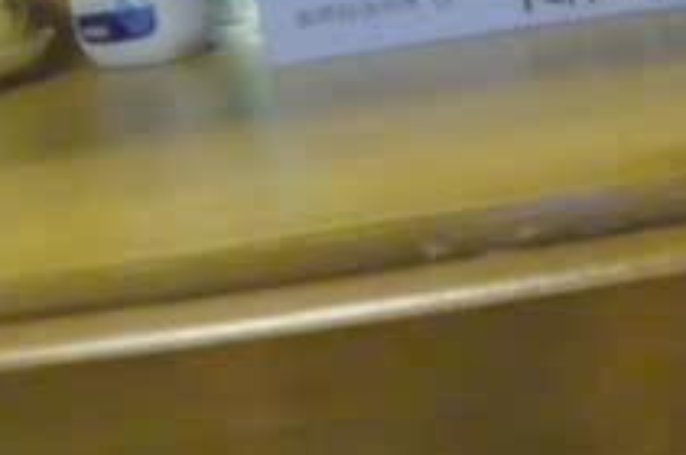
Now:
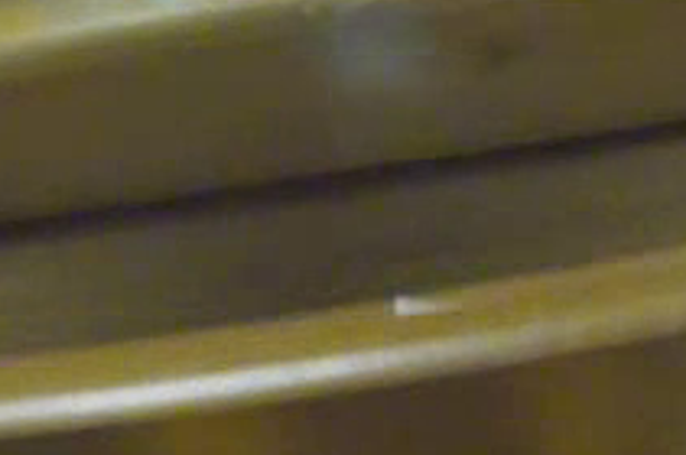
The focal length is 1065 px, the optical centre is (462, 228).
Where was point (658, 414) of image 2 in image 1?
moved
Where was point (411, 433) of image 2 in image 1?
moved
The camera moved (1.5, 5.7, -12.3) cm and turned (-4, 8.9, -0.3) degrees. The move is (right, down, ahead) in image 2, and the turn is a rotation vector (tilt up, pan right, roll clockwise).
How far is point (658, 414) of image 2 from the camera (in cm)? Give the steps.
In image 1: it moved, so can't triangulate
Depth by eye ≈ 12.5 cm
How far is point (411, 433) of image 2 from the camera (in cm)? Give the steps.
In image 1: it moved, so can't triangulate
Depth by eye ≈ 12.0 cm
